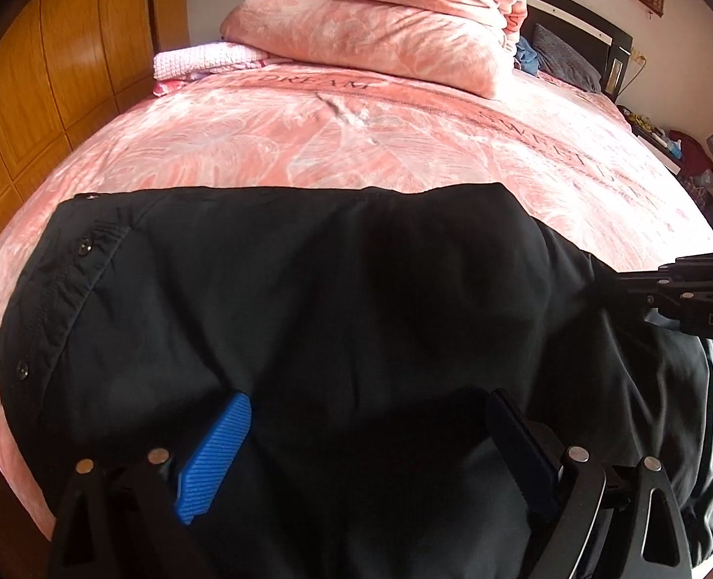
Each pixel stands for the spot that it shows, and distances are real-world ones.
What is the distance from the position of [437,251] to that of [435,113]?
30.8cm

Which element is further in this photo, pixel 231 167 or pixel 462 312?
pixel 231 167

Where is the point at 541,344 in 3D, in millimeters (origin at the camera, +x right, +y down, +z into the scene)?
(88, 26, 124)

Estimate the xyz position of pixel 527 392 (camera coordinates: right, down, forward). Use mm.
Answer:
(75, 45, 111)

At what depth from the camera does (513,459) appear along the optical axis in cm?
7.8

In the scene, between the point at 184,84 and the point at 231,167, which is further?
the point at 184,84

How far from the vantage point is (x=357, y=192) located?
16.4cm

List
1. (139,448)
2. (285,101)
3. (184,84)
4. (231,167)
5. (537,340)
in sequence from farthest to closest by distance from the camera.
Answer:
(184,84) > (285,101) > (231,167) > (537,340) > (139,448)

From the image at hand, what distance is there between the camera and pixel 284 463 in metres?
0.10

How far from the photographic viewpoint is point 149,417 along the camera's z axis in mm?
97

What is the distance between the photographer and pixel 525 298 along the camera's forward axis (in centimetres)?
12.4

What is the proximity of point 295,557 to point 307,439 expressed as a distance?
0.05m

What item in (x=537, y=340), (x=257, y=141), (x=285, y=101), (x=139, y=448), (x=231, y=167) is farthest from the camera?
(x=285, y=101)

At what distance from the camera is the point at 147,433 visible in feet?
0.31

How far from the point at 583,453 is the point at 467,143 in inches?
12.65

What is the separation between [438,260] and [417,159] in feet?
0.55

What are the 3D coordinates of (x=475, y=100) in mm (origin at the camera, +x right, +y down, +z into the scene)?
(204, -338, 425)

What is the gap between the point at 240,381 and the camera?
0.11 meters

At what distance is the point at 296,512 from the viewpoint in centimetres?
9.1

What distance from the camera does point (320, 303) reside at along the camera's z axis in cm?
12.3

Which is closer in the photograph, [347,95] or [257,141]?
[257,141]

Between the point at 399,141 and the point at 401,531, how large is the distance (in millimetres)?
313

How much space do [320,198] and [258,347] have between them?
82 millimetres
